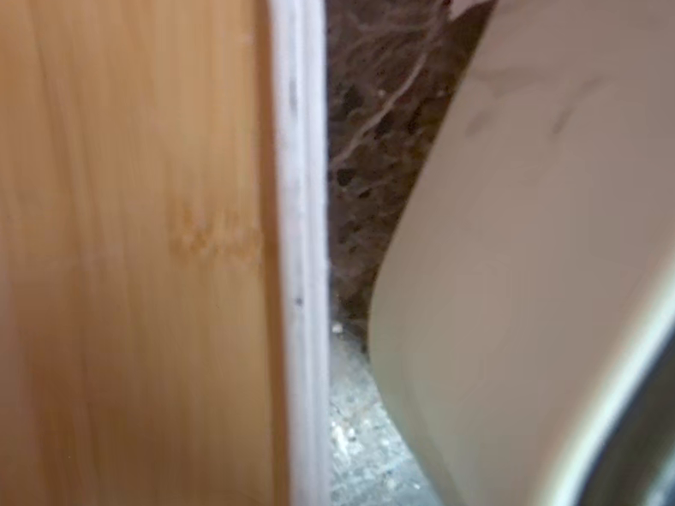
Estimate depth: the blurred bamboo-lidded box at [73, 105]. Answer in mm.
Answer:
62 millimetres
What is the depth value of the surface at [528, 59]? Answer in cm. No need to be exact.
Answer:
10 centimetres
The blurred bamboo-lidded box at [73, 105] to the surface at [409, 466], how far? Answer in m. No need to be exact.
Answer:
0.12 metres
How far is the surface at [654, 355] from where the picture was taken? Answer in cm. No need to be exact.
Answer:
7 centimetres
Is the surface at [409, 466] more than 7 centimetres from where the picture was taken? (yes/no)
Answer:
yes
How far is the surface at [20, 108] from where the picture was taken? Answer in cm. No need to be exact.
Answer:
6 centimetres
